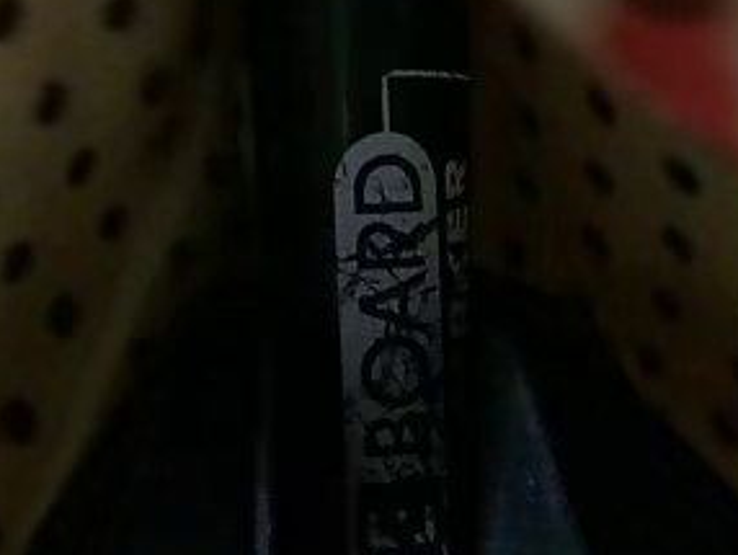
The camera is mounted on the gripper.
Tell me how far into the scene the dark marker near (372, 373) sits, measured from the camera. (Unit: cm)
Depth: 8.4cm.
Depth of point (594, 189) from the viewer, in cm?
Point (594, 189) sits about 10.4cm away.
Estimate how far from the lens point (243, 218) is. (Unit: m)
0.090m.
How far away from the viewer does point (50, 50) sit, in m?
That's 0.071m.
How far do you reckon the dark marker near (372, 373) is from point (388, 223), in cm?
Approximately 1.2cm.
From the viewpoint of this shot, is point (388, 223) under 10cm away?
Yes
